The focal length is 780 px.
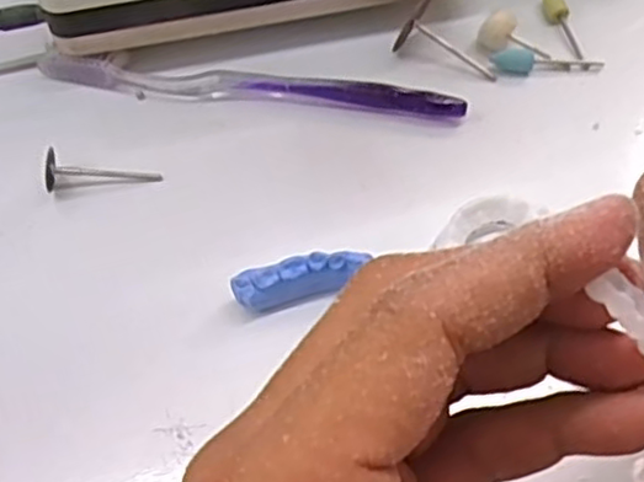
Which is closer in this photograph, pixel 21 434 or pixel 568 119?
pixel 21 434

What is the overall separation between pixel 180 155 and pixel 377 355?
217mm

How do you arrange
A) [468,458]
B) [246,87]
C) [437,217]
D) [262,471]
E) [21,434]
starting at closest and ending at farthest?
[262,471] < [468,458] < [21,434] < [437,217] < [246,87]

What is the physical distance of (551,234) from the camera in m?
0.145

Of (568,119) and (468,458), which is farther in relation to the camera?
(568,119)

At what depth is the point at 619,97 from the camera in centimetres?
33.8

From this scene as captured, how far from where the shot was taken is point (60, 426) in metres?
0.267

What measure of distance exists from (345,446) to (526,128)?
234 millimetres

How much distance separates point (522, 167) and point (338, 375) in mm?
208

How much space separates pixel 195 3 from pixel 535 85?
15.2 centimetres

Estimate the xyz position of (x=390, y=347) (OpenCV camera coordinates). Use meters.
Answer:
(0.012, 0.018, 0.135)

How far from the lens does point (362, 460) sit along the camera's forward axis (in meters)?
0.128

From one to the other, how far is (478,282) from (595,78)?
0.790ft

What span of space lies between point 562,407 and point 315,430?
0.207 ft

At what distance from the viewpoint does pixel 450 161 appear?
1.059ft

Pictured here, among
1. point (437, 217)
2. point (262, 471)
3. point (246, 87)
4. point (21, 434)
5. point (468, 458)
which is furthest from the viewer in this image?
point (246, 87)

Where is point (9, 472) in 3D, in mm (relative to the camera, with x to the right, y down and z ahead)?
(-101, 75, 259)

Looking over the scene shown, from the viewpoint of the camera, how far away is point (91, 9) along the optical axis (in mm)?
325

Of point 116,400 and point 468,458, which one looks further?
point 116,400

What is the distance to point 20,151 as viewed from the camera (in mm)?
339

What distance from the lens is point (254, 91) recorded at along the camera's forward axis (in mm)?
342

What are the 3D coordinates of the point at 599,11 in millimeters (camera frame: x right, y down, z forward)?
(132, -110, 369)

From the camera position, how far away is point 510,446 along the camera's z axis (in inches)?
6.62
